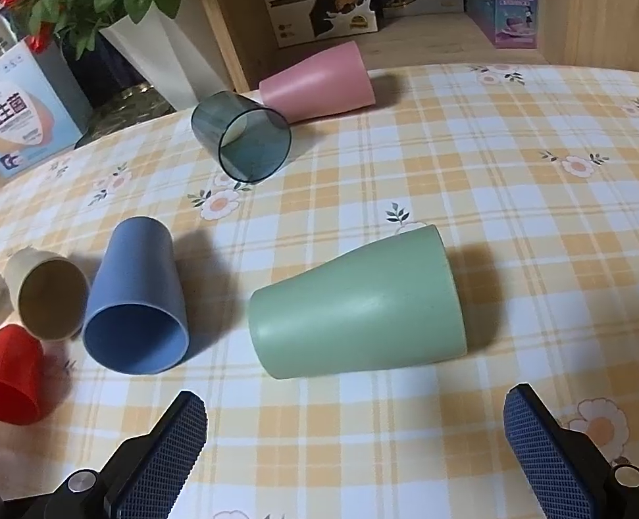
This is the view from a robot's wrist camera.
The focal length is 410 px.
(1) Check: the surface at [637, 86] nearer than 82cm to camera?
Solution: yes
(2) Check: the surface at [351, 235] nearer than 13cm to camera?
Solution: no
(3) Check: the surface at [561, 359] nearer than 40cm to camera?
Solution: yes
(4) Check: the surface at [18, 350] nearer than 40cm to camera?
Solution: yes
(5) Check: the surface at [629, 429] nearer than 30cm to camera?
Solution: yes
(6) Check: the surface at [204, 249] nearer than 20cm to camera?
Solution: no
